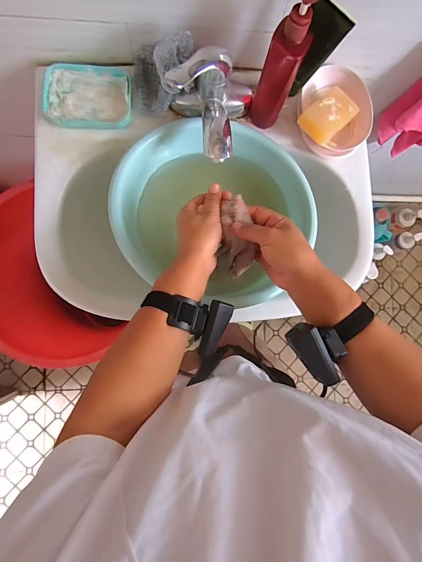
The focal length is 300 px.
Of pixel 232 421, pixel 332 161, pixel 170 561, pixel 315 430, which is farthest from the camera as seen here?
pixel 332 161

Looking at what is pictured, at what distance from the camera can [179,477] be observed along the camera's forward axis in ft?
0.664

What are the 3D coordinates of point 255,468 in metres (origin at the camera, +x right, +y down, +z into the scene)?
(0.031, 0.133, 0.212)

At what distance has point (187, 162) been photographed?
20.68 inches

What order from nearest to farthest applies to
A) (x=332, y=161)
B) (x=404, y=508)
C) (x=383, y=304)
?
1. (x=404, y=508)
2. (x=332, y=161)
3. (x=383, y=304)

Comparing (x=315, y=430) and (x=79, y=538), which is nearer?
(x=79, y=538)

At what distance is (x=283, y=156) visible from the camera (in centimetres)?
49.6

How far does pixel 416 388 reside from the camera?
0.296m

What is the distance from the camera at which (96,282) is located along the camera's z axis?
1.628 ft

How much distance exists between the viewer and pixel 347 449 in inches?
8.73

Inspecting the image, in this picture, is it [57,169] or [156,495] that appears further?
[57,169]

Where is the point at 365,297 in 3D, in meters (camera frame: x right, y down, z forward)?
(0.712, 0.074, 1.377)

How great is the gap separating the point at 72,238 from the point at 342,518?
0.483 metres

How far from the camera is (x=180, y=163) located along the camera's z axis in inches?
20.53

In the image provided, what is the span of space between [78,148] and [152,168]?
12.0 centimetres

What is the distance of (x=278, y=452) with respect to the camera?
0.224 m

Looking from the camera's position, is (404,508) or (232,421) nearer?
(404,508)

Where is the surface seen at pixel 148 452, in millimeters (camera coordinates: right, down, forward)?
(-50, 138, 241)

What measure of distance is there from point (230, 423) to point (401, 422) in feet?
0.610

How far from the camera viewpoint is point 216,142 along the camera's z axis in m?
0.431

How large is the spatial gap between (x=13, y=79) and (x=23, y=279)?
1.563ft

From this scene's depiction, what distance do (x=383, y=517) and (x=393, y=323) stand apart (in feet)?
4.669

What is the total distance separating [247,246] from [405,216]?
43.39 inches
